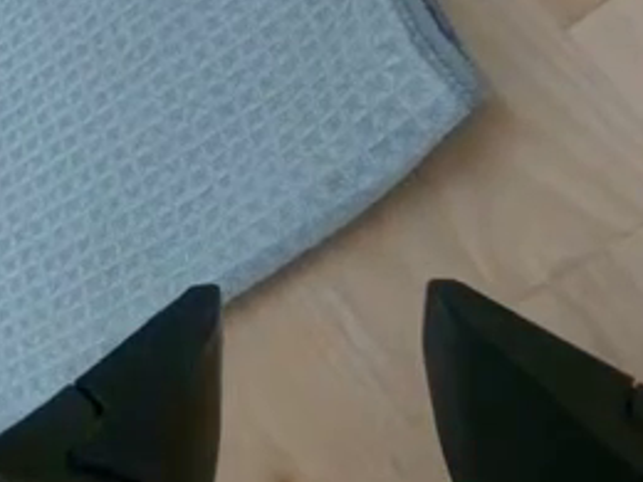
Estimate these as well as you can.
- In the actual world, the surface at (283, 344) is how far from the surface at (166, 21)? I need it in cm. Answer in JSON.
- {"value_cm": 10.6}
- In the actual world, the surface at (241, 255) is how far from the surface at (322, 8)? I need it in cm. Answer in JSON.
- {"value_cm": 7.0}
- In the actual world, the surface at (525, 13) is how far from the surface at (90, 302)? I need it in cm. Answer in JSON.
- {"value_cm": 14.4}
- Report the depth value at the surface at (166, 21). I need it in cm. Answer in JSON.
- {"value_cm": 23.9}
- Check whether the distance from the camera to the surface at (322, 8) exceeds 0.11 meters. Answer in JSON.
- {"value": true}
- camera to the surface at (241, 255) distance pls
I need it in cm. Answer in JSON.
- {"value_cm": 21.5}
